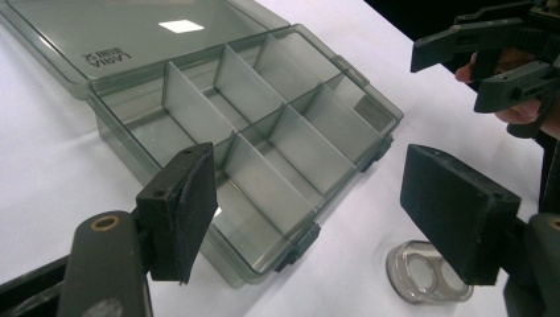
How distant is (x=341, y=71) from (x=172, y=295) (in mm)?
213

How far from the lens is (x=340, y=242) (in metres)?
0.201

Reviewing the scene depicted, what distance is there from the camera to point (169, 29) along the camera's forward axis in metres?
0.256

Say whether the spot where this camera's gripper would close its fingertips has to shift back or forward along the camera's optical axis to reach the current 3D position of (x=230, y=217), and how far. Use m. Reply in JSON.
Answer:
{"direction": "forward", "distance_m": 0.068}

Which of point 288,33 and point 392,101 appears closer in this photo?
point 288,33

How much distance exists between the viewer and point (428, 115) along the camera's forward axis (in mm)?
353

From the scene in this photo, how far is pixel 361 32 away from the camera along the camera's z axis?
0.412 meters

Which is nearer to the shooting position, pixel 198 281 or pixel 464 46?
pixel 198 281

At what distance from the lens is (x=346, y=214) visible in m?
0.218

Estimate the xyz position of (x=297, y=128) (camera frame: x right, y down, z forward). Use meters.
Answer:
(0.012, -0.021, 0.201)

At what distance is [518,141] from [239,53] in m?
0.419

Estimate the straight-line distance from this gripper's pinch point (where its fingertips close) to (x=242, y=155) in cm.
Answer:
6.9

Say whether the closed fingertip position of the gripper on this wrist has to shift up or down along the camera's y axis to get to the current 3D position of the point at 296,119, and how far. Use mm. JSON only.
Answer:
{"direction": "up", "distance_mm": 29}

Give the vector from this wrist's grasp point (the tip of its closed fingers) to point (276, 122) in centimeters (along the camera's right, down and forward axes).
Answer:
(-1.2, -2.8, 9.5)

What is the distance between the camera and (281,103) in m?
0.200

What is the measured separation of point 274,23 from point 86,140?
24.4cm

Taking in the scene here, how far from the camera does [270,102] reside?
20.6 cm

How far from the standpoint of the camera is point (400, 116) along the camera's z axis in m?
0.243

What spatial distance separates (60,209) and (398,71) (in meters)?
0.389

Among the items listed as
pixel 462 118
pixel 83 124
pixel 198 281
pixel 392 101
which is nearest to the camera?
pixel 198 281

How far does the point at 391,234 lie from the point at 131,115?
20.9 centimetres

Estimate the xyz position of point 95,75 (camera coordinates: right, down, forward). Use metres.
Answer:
(-0.113, -0.051, 0.174)

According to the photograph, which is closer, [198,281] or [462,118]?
[198,281]

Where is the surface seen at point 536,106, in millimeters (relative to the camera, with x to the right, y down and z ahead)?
(205, -42, 228)

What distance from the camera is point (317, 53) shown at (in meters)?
0.268

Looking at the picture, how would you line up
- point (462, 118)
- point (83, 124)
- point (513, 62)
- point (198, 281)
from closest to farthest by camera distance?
point (198, 281) → point (83, 124) → point (513, 62) → point (462, 118)

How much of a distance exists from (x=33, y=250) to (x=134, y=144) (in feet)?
0.220
